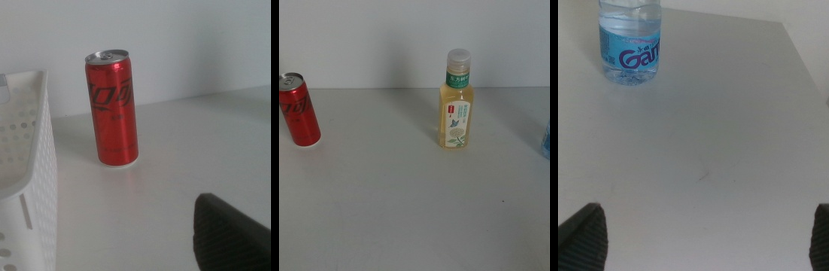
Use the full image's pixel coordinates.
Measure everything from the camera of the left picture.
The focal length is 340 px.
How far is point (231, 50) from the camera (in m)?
0.59
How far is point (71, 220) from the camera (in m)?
0.38
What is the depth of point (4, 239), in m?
0.23
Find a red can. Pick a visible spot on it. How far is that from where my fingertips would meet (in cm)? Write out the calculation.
Where the fingertips would meet: pixel (97, 219), depth ≈ 11.9 cm
Red can: pixel (111, 107), depth ≈ 40.8 cm
Ahead = object depth - fingertip depth = 40.8 - 11.9 = 28.9 cm
Right of the fingertips ≈ 2.6 cm
Down from the fingertips ≈ -6.4 cm
Total distance = √(ahead² + right² + down²) = √(28.9² + 2.6² + (-6.4)²) = 29.7 cm
